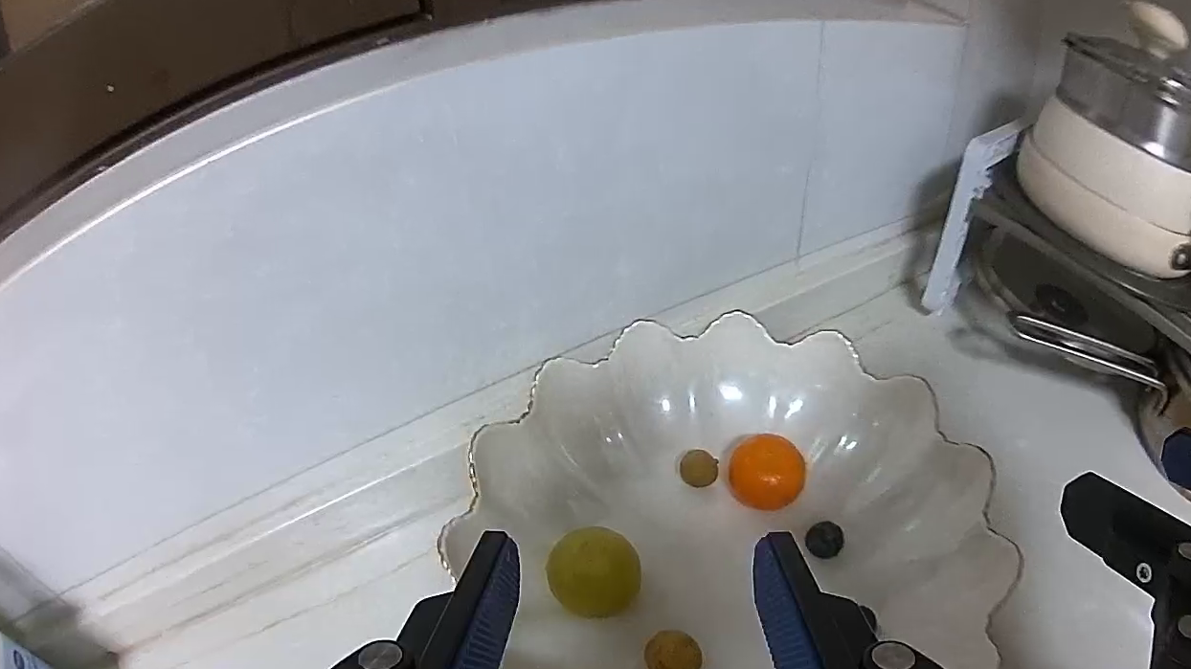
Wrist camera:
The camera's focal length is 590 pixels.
Query: Work out which of the speckled yellow-green fruit at (592, 568) and the white scalloped bowl is closer to the camera. Use a full sentence.
Result: Looking at the speckled yellow-green fruit at (592, 568) and the white scalloped bowl, the camera sits closer to the speckled yellow-green fruit.
Query: Would you mind estimating how wide the speckled yellow-green fruit at (592, 568) is, in millimeters? Use a full sentence.
Result: The true width of the speckled yellow-green fruit at (592, 568) is 45 mm.
Query: What is the distance between the speckled yellow-green fruit at (592, 568) and the white scalloped bowl at (596, 447), measured point to point, in millimeters? Use a full sentence.
Result: Taking depth into account, the speckled yellow-green fruit at (592, 568) and the white scalloped bowl at (596, 447) are 90 mm apart.
